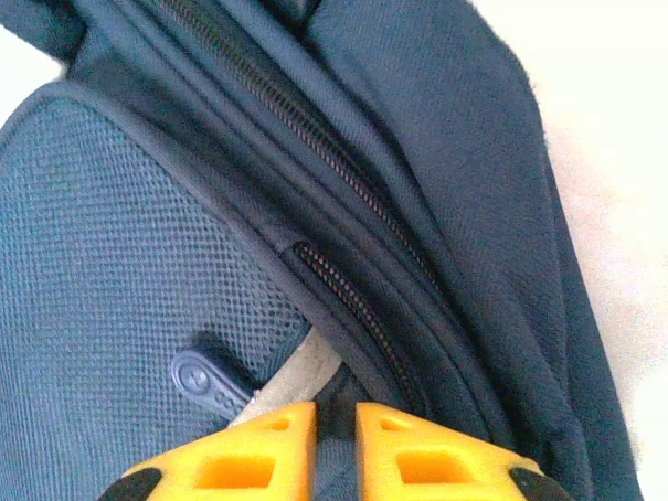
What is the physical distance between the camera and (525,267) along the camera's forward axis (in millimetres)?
104

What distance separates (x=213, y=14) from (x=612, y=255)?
0.12 metres

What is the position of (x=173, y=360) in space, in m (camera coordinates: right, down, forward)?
(-0.037, 0.025, 0.099)

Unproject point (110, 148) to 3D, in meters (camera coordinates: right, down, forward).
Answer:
(-0.055, -0.025, 0.106)

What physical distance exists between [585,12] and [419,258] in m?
0.08

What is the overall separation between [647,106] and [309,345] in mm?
100

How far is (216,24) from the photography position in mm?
113

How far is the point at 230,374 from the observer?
96 millimetres

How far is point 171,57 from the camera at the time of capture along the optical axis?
0.11 m

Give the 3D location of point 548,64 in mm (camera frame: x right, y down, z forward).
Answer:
(57, -49, 115)

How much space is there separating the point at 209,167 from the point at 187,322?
0.04 m

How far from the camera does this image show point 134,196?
0.345 ft

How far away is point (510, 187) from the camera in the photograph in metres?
0.10

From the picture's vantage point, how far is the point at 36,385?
0.403 ft

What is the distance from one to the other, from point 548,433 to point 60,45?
0.18 metres

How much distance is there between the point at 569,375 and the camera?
0.11 m

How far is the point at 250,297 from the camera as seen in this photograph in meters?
0.10

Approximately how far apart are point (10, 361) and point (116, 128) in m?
0.08
